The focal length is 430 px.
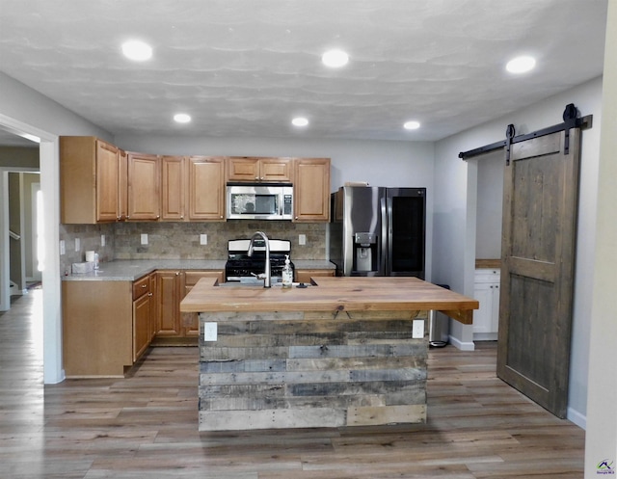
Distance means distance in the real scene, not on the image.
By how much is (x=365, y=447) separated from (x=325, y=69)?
7.95 ft

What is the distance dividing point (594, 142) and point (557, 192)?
431 millimetres

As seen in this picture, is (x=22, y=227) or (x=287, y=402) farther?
(x=22, y=227)

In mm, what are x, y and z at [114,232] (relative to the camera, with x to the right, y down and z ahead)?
(-2367, -82, 5234)

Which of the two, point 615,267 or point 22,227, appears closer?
point 615,267

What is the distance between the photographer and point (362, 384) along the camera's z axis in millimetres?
2910

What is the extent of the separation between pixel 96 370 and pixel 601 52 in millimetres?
4411

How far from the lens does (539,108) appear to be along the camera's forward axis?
347 cm

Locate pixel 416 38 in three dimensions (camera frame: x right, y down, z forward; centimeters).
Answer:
(57, -107, 227)

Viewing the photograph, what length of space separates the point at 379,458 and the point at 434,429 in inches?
22.3

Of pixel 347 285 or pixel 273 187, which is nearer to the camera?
pixel 347 285

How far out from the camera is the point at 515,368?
12.1 feet

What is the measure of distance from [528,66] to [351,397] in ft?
7.91

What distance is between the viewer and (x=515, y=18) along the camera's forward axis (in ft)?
6.66

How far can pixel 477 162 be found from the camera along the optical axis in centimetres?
476

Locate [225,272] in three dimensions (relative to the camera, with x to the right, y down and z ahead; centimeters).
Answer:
(-93, 36, 477)

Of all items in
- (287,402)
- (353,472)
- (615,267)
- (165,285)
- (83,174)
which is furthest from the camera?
(165,285)

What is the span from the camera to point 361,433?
288 cm

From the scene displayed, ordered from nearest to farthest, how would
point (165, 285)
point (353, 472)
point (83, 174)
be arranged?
point (353, 472) → point (83, 174) → point (165, 285)

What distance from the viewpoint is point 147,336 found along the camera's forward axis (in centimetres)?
437

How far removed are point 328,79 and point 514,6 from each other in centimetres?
132

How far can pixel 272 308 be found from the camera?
2.58 m

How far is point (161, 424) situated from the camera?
2984 millimetres
